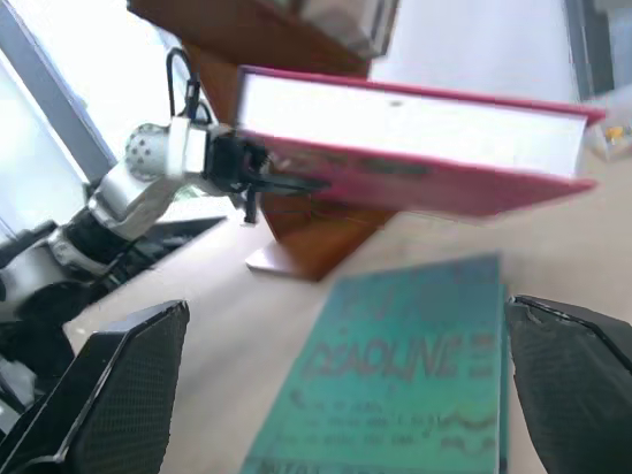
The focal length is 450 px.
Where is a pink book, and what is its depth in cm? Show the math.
Location: (398, 147)
Opposite edges: (236, 127), (575, 168)
Size in pixels = √((575 − 236)² + (168 − 127)²) = 341 px
Physical size ≈ 20.6 cm
Depth = focal length × physical size ÷ size in pixels = 450 × 20.6 ÷ 341 = 27.2 cm
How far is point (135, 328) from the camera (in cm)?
7.9
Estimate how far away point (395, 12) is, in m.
0.50
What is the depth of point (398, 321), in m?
0.36
